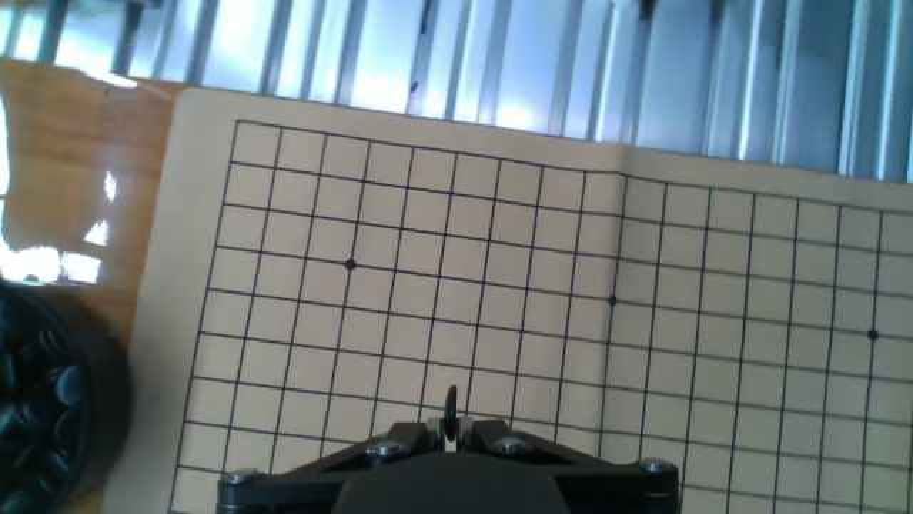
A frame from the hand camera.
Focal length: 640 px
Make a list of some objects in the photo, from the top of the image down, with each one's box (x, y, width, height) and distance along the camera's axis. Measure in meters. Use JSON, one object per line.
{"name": "beige go board", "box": [106, 90, 807, 424], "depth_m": 0.339}
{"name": "black round bowl", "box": [0, 281, 131, 233], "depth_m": 0.299}

